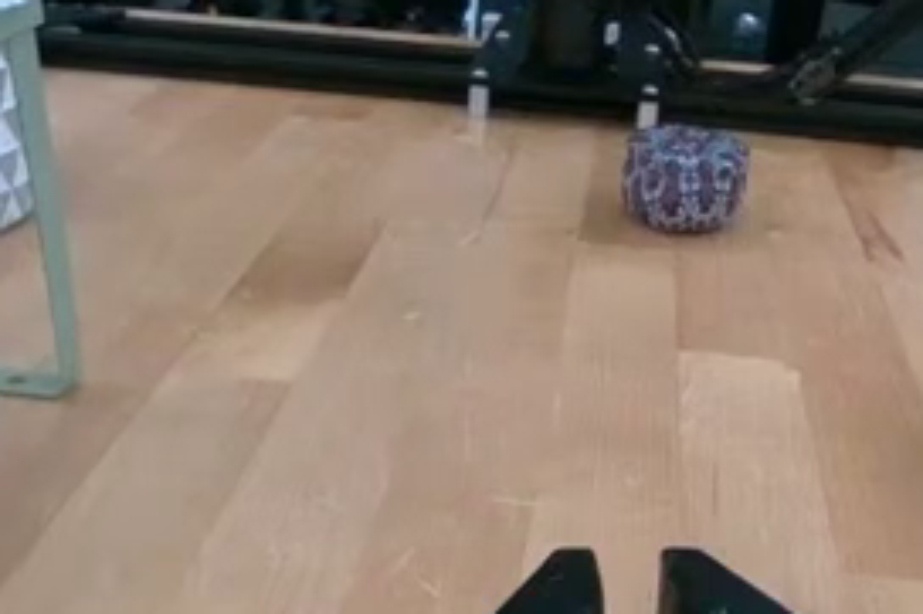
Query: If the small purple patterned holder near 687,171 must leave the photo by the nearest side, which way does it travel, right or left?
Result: Right
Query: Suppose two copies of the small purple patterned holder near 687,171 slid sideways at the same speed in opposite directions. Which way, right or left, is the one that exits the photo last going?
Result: Left
